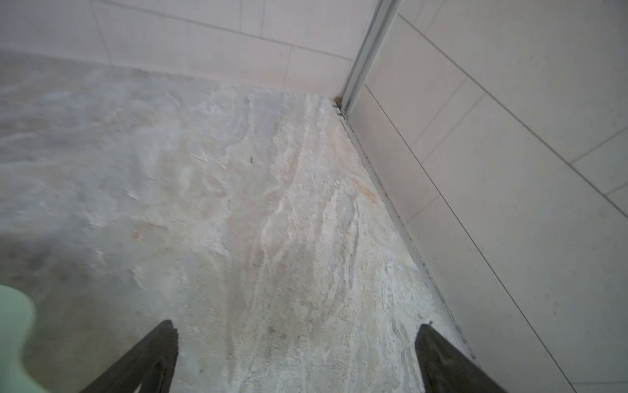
How far in front of the end effector tip, along its axis, is the marble at 190,201?
a) 0.558 m
b) 0.179 m
c) 0.316 m
b)
How far to the side of the end effector does the marble at 190,201 lie?
a) left: 0.135 m
b) right: 0.135 m
a)
